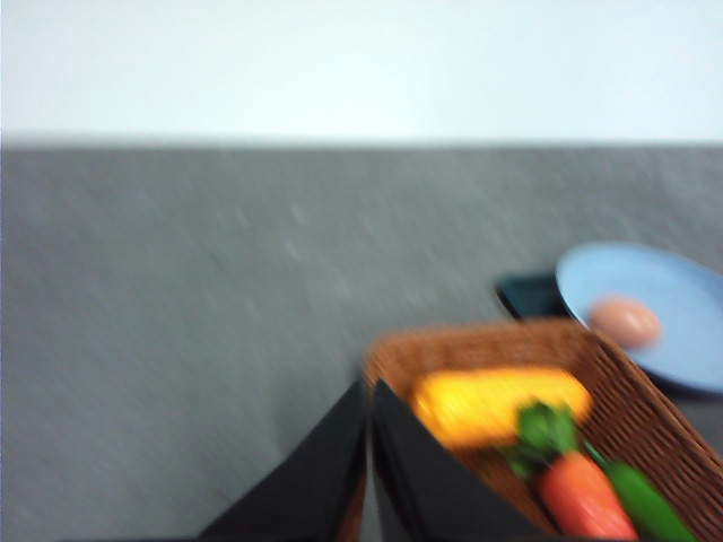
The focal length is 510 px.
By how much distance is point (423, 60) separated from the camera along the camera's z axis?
0.758 m

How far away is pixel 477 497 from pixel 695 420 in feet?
1.454

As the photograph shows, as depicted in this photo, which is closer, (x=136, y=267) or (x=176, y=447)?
(x=176, y=447)

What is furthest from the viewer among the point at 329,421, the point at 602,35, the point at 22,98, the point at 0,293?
the point at 602,35

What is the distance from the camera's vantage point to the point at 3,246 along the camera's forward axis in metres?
0.509

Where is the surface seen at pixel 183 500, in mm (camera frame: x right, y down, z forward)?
(-121, 146, 326)

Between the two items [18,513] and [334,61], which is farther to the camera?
[334,61]

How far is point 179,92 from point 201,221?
0.743 feet

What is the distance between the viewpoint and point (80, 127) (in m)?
0.694

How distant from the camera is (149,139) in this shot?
0.723 m

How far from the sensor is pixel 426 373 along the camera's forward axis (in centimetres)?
38.2

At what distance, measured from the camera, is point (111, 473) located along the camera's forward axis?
0.334m

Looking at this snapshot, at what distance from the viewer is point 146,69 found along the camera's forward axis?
67.2 centimetres

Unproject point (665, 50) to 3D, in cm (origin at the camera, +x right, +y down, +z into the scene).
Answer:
(47.9, -36.4, 85.1)

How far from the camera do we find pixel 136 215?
585 mm

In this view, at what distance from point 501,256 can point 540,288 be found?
6.8 cm

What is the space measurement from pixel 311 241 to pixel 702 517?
16.71 inches

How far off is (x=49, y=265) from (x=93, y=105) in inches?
11.45

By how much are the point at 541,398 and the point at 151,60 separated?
2.048 ft

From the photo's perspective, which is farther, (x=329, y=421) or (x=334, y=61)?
(x=334, y=61)

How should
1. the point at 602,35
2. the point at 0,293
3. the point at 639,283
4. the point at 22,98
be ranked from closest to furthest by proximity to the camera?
the point at 0,293 → the point at 639,283 → the point at 22,98 → the point at 602,35

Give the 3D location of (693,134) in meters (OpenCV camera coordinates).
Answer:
(0.600, -0.256, 0.976)

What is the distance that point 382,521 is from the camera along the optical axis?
0.111 m
